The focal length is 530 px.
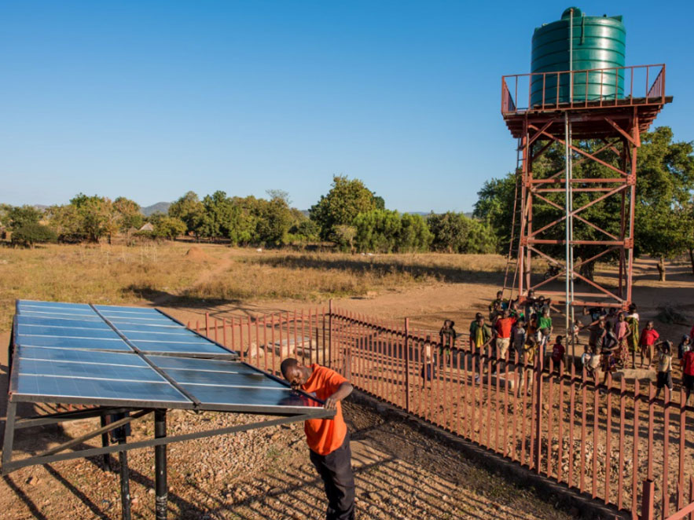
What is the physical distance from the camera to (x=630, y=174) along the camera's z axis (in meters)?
13.7

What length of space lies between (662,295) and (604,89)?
13923mm

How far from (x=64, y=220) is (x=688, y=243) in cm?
4978

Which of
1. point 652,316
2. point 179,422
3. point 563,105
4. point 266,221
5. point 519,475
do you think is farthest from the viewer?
point 266,221

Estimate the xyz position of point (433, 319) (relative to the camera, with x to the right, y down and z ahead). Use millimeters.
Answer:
(3053, 2096, 18563)

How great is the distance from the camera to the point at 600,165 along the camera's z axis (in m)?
23.5

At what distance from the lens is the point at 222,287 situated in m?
24.3

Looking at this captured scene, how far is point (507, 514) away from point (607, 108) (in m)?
11.4

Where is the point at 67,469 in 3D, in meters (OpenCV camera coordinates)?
(-3.45, 2.59, 6.61)

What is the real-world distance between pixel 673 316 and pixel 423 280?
44.4 feet

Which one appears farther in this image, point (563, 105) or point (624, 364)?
point (563, 105)

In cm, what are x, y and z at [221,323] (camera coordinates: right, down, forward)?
(-408, 205, 1722)

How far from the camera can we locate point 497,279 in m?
30.9

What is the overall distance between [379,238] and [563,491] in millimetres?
45558

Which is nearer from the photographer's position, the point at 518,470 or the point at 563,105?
the point at 518,470

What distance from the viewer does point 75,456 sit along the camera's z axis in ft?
11.5

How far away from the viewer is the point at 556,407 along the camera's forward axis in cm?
861

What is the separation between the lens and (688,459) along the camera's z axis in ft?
21.8

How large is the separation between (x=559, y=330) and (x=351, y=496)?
13370 mm

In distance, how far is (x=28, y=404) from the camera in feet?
30.1

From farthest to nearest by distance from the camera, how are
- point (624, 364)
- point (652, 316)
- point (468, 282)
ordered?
point (468, 282)
point (652, 316)
point (624, 364)

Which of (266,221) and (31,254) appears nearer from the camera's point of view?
(31,254)

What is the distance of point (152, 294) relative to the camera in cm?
2276
